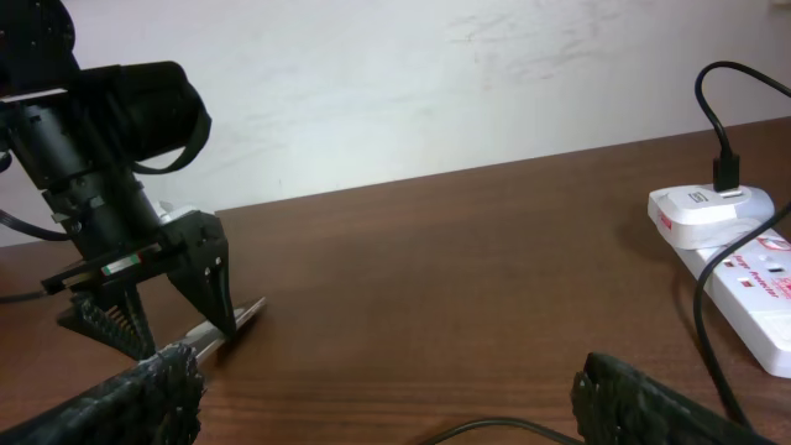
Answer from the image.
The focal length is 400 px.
Q1. Is the separation between the white plug block at column 701, row 218 and the tool tip below 60 cm? (yes/no)
A1. Yes.

